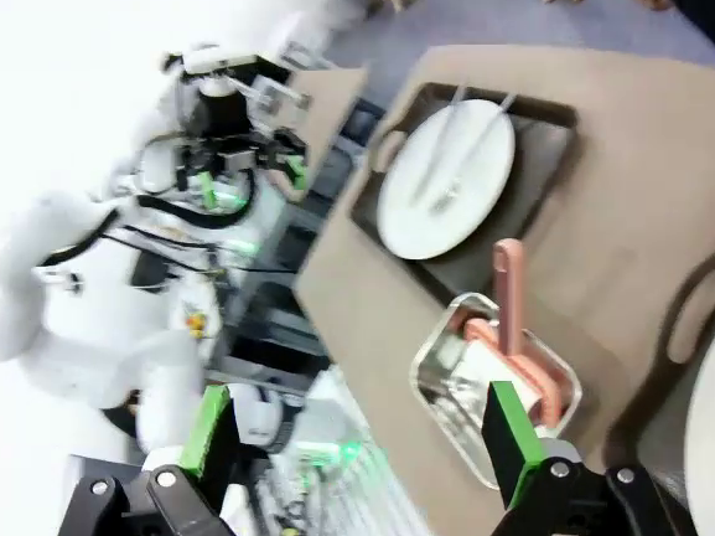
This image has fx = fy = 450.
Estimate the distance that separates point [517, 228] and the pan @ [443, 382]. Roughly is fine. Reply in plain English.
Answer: My estimate is 20 centimeters.
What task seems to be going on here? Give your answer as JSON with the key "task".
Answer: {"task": "a robot handling or sorting tableware and a pink-handled tool on a table"}
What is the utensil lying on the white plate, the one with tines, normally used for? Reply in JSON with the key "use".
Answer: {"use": "picking up and eating food"}
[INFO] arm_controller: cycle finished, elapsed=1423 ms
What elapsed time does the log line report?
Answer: The log line reports an elapsed time of 1423 ms.
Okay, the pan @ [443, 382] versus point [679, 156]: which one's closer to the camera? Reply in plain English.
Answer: It looks like point [679, 156] is nearer.
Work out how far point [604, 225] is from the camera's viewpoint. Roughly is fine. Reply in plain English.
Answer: Looks like 40 centimeters.
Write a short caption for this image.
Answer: Robot gripper above a table with dishes
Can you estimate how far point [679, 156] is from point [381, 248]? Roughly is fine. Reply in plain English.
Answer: Just about 48 centimeters.
